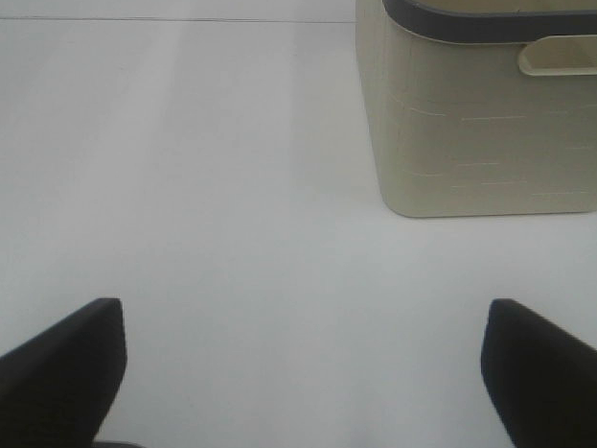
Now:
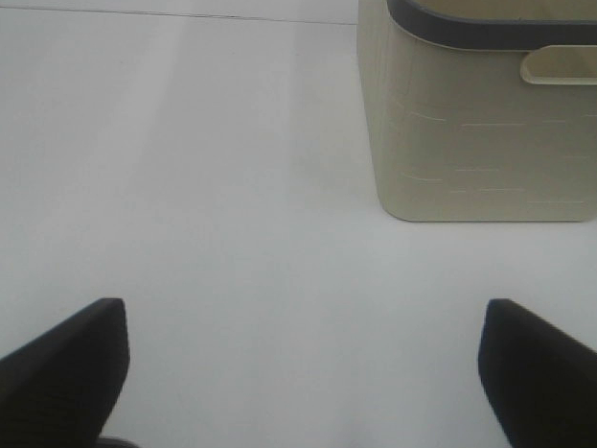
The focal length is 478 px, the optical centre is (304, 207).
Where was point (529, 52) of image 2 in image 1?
[527, 44]
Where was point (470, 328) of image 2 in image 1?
[477, 322]
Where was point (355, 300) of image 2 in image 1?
[361, 298]
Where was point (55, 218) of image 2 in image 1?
[61, 225]
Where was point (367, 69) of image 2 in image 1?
[366, 67]
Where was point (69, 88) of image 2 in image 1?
[71, 96]
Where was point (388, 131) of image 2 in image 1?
[389, 128]
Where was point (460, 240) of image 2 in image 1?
[465, 234]
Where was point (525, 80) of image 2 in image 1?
[524, 72]
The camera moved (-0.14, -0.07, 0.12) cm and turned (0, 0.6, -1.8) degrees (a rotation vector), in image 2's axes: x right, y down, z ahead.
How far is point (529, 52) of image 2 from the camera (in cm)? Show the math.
Match in image 1: (527, 44)
Lens distortion: small
With the camera's turn undone = (527, 44) rotated by (0, -0.6, 1.8) degrees = (526, 52)
Parallax in x = 526 − 529 = -3 px, too small to triangulate
Depth ≈ 30.0 cm
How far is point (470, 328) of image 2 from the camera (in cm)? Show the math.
Match in image 1: (477, 322)
Lens distortion: small
With the camera's turn undone = (477, 322) rotated by (0, -0.6, 1.8) degrees = (468, 327)
Parallax in x = 468 − 470 = -2 px, too small to triangulate
Depth ≈ 39.0 cm
